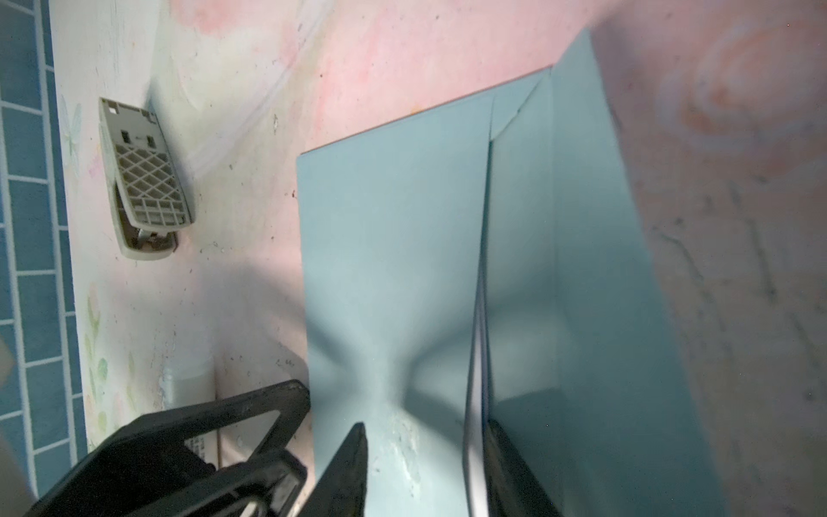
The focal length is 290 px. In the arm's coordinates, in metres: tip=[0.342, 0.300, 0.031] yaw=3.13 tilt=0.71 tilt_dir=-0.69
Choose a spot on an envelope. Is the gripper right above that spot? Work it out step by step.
Envelope: pixel (478, 194)
Spot straight below the gripper: (438, 418)
Error right in the image ~ 0.016 m
Error up in the image ~ 0.072 m
Image right, in the arm's axes = (cos(yaw), sin(yaw)) = (cos(3.13), sin(3.13)) = (-1.000, 0.012)
Image up, in the arm's axes = (-sin(yaw), cos(yaw)) = (-0.012, -1.000)
Move = error right * image right + error up * image up = 0.016 * (-1.000, 0.012) + 0.072 * (-0.012, -1.000) = (-0.017, -0.072) m
New position = tip + move = (0.342, 0.300) + (-0.017, -0.072) = (0.325, 0.228) m
Length of the move = sqrt((-0.017)**2 + (-0.072)**2) = 0.074 m
Lined up (within 0.02 m)? 0.074 >= 0.02, so no
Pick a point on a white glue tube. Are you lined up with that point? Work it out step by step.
White glue tube: pixel (188, 381)
Spot straight below the gripper: (438, 418)
Error right in the image ~ -0.167 m
Error up in the image ~ -0.018 m (measured in the arm's xy plane; from this camera angle, the point appears above the landing spot)
Image right, in the arm's axes = (cos(yaw), sin(yaw)) = (cos(3.13), sin(3.13)) = (-1.000, 0.012)
Image up, in the arm's axes = (-sin(yaw), cos(yaw)) = (-0.012, -1.000)
Move = error right * image right + error up * image up = -0.167 * (-1.000, 0.012) + (-0.018) * (-0.012, -1.000) = (0.167, 0.016) m
New position = tip + move = (0.342, 0.300) + (0.167, 0.016) = (0.509, 0.316) m
Length of the move = sqrt(0.167**2 + 0.016**2) = 0.168 m
Lined up (within 0.02 m)? 0.168 >= 0.02, so no
